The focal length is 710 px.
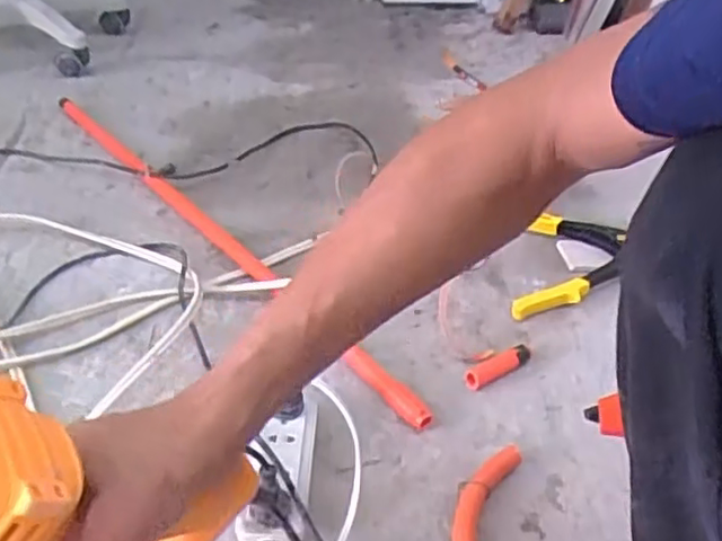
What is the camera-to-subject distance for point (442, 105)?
1.389 meters

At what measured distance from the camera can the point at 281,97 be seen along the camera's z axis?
138.4 centimetres

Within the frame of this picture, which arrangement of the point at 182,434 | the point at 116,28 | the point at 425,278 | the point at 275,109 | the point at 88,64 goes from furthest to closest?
the point at 116,28 > the point at 88,64 > the point at 275,109 > the point at 425,278 > the point at 182,434

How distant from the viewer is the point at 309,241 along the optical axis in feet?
3.120

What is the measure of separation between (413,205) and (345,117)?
3.105 feet

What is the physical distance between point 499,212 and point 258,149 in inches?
33.07

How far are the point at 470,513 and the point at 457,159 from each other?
0.383 meters

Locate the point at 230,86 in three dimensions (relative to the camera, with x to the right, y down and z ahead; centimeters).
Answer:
(-26.8, -37.9, 145.9)

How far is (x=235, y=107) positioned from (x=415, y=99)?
1.209ft

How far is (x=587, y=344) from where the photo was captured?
0.839m

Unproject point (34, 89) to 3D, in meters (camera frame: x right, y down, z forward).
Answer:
(-0.647, -0.359, 1.405)

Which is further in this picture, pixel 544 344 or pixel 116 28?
pixel 116 28

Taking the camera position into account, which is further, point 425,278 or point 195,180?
point 195,180

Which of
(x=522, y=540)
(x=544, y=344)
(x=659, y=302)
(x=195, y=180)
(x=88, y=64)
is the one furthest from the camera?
(x=88, y=64)

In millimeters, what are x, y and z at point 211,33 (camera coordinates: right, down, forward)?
(-349, -554, 1656)

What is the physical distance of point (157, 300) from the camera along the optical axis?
0.855 m

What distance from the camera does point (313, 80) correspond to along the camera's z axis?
4.846 feet

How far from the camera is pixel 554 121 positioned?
35.8cm

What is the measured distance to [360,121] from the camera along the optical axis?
1293 mm

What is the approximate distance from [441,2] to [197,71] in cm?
84.4

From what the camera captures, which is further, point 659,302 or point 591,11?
point 591,11

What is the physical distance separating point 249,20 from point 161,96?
1.687 ft

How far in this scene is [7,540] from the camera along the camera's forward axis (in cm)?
28.7
